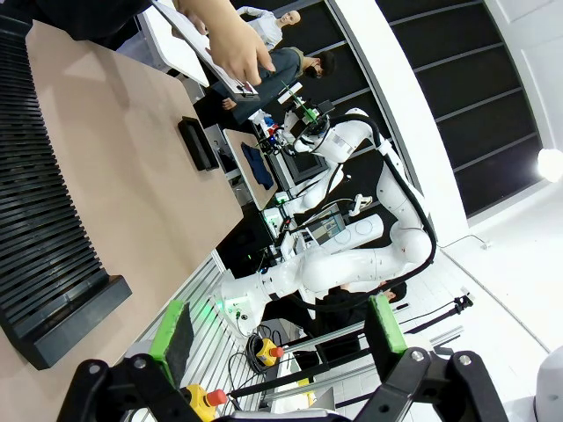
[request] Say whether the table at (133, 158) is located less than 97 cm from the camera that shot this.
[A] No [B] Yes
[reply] B
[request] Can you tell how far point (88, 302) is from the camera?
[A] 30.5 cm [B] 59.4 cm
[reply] A
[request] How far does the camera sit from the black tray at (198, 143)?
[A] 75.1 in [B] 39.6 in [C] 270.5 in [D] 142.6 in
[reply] B
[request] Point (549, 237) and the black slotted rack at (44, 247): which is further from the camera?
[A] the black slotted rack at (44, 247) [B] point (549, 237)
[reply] B
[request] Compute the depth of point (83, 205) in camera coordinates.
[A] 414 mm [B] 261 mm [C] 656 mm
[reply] A
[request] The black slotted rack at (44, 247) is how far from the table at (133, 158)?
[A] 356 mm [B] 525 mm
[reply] A
